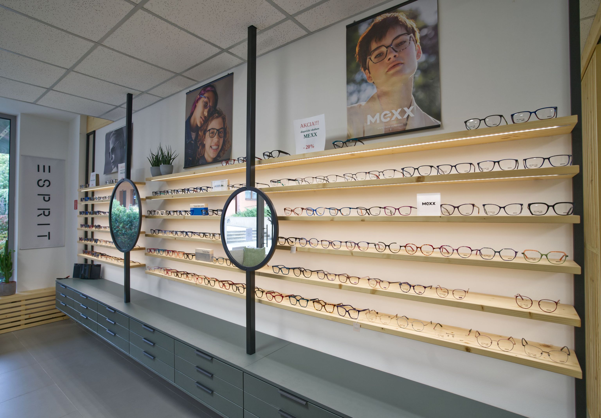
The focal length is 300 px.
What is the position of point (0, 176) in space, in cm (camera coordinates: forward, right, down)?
(521, -521, -56)

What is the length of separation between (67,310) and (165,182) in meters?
2.87

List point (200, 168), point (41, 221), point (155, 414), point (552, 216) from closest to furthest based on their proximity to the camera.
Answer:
point (552, 216) < point (155, 414) < point (200, 168) < point (41, 221)

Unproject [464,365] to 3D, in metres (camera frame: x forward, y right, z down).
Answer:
(1.88, 1.03, 0.98)

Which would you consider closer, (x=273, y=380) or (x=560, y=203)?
(x=560, y=203)

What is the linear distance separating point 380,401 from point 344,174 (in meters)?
1.54

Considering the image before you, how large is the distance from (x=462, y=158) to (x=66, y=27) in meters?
3.42

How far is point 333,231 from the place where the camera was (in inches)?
97.7

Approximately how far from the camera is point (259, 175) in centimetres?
299

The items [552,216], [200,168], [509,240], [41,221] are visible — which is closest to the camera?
[552,216]

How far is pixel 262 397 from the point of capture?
208 cm

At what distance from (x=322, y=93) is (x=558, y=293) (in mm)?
2137

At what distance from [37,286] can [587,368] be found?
7428 mm

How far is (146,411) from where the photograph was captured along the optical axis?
2.81 metres

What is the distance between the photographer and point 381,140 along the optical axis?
2.28 meters

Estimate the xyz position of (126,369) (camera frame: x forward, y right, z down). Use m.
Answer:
(3.58, -2.07, 1.92)

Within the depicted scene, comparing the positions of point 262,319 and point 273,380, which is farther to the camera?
point 262,319

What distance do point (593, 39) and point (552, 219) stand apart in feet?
3.12

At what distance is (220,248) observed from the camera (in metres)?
3.32

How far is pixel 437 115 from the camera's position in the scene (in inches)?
80.0

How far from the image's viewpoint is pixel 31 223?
541 centimetres

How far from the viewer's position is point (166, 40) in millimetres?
2783

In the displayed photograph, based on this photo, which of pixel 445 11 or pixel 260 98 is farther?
pixel 260 98
